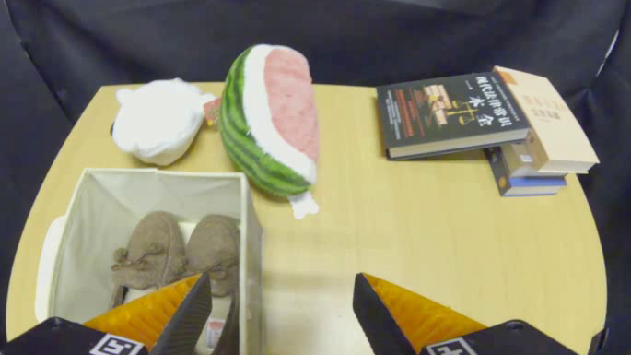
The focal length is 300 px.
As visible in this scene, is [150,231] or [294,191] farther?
[294,191]

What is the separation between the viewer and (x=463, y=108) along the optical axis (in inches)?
18.63

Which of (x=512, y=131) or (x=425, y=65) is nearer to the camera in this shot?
(x=512, y=131)

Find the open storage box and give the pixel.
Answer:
[250, 276]

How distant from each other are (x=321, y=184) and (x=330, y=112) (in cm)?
18.6

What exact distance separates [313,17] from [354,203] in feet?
1.518

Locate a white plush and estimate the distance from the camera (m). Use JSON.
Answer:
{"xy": [159, 121], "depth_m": 0.397}

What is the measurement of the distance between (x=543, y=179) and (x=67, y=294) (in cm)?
74.4

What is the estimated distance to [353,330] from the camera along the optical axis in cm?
33.3

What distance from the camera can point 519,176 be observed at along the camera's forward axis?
44.8 centimetres

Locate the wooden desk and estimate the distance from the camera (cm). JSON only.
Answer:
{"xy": [435, 229], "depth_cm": 42.7}

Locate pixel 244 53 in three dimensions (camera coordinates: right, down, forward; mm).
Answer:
(-115, -230, 437)

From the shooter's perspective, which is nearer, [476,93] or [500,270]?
[500,270]

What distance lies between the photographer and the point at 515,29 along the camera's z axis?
565mm

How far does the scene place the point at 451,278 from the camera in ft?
1.231

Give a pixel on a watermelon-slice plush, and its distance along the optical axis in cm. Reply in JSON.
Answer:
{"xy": [269, 122], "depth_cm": 36.7}

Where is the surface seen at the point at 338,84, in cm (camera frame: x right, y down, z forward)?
(6.2, -27.3, 72.9)

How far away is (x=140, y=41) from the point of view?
21.95 inches

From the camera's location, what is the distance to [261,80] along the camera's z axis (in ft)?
1.272

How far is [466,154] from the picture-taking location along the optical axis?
1.738 feet

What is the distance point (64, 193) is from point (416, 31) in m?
0.851
